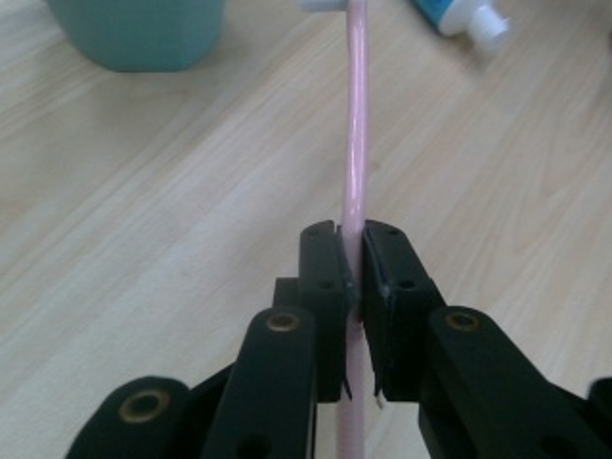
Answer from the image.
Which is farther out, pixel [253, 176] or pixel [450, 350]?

Pixel [253, 176].

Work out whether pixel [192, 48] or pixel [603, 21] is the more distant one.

Pixel [603, 21].

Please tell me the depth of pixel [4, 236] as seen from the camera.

15.0 centimetres.

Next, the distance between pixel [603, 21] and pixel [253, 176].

29.2 centimetres.

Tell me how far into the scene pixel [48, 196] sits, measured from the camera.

15.9 centimetres.

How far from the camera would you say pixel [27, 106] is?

16.9 centimetres.

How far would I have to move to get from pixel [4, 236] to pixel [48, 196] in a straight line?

2.0 centimetres.

